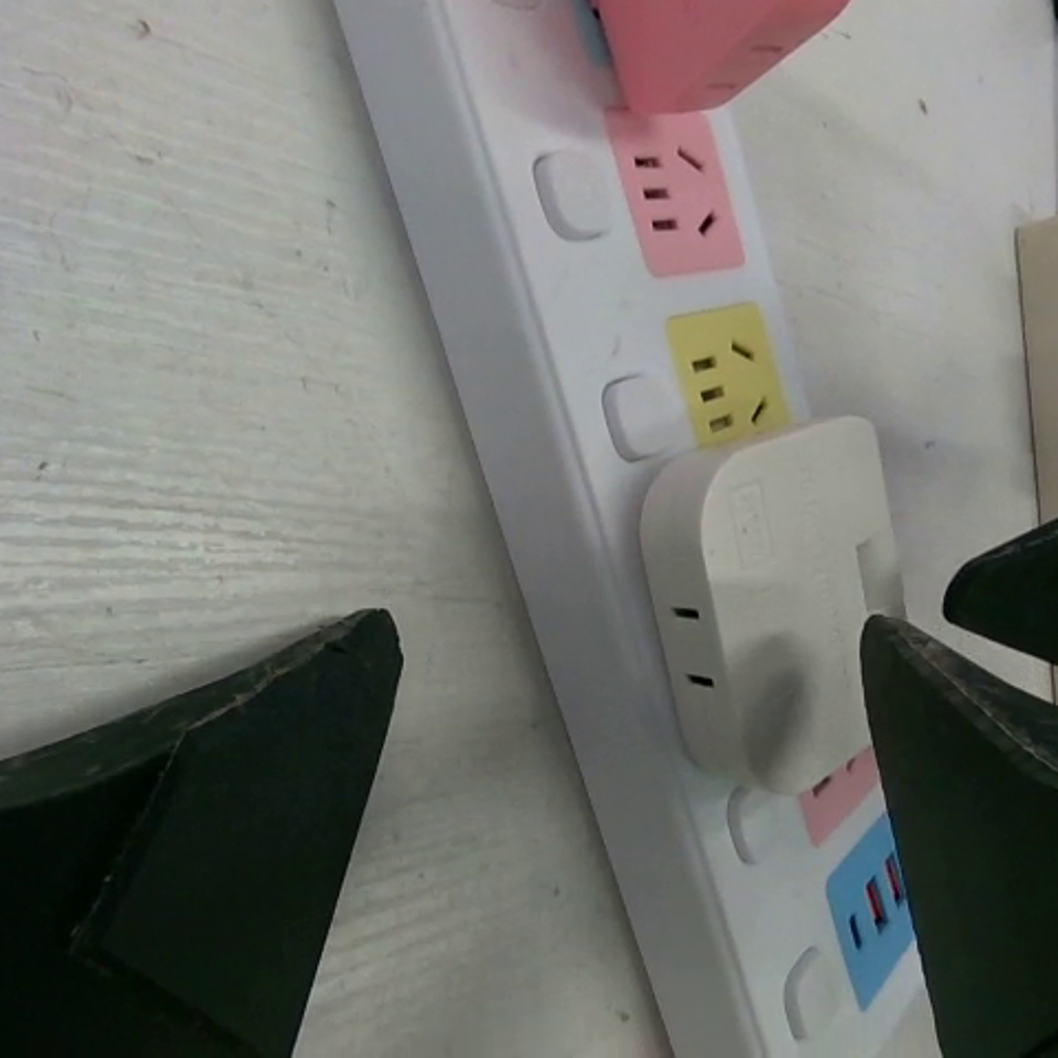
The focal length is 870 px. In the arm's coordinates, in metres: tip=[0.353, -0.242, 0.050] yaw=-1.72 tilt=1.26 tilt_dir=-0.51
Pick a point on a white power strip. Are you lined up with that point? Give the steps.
White power strip: at (490, 93)
Going straight down, the gripper lands at: (500, 646)
Offset right in the image ≈ -0.032 m
Offset up in the image ≈ 0.089 m
Image right, in the arm's axes = (cos(yaw), sin(yaw)) = (cos(-1.72), sin(-1.72)) = (-0.149, -0.989)
Image up, in the arm's axes = (-sin(yaw), cos(yaw)) = (0.989, -0.149)
Move = offset right × image right + offset up × image up = -0.032 × (-0.149, -0.989) + 0.089 × (0.989, -0.149) = (0.093, 0.018) m
Target = tip + move = (0.353, -0.242) + (0.093, 0.018) = (0.446, -0.224) m
Length of the move = √(0.093² + 0.018²) = 0.095 m
Lined up (within 0.02 m)? 0.095 ≥ 0.02, so no
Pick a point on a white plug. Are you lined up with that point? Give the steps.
White plug: at (765, 530)
Going straight down, the gripper lands at: (500, 646)
Offset right in the image ≈ 0.018 m
Offset up in the image ≈ 0.018 m
Image right, in the arm's axes = (cos(yaw), sin(yaw)) = (cos(-1.72), sin(-1.72)) = (-0.149, -0.989)
Image up, in the arm's axes = (-sin(yaw), cos(yaw)) = (0.989, -0.149)
Move = offset right × image right + offset up × image up = 0.018 × (-0.149, -0.989) + 0.018 × (0.989, -0.149) = (0.015, -0.020) m
Target = tip + move = (0.353, -0.242) + (0.015, -0.020) = (0.368, -0.262) m
Length of the move = √(0.015² + (-0.020)²) = 0.025 m
Lined up (within 0.02 m)? 0.025 ≥ 0.02, so no
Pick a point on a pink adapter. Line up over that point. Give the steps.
Pink adapter: at (686, 54)
Going straight down, the gripper lands at: (500, 646)
Offset right in the image ≈ -0.008 m (as if seen from straight overhead; perspective puts the point's pixel right of the landing spot)
Offset up in the image ≈ 0.098 m
Image right, in the arm's axes = (cos(yaw), sin(yaw)) = (cos(-1.72), sin(-1.72)) = (-0.149, -0.989)
Image up, in the arm's axes = (-sin(yaw), cos(yaw)) = (0.989, -0.149)
Move = offset right × image right + offset up × image up = -0.008 × (-0.149, -0.989) + 0.098 × (0.989, -0.149) = (0.098, -0.007) m
Target = tip + move = (0.353, -0.242) + (0.098, -0.007) = (0.451, -0.249) m
Length of the move = √(0.098² + (-0.007)²) = 0.098 m
Lined up already (within 0.02 m)? 0.098 ≥ 0.02, so no
